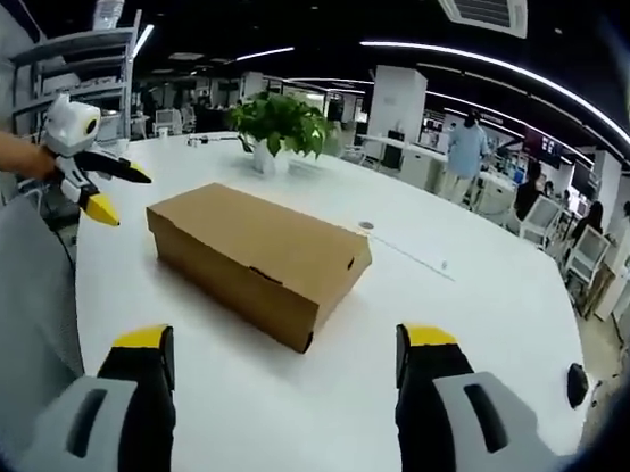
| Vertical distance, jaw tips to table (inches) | 5.4 |
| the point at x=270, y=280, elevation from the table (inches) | 3.6 |
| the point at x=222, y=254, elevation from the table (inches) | 3.6 |
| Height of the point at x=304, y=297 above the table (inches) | 3.7 |
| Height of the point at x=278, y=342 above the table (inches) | 0.0 |
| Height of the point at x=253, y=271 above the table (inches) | 3.6 |
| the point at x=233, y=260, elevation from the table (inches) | 3.6 |
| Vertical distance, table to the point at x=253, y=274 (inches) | 3.5 |
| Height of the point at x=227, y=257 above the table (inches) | 3.6 |
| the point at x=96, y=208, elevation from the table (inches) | 5.2 |
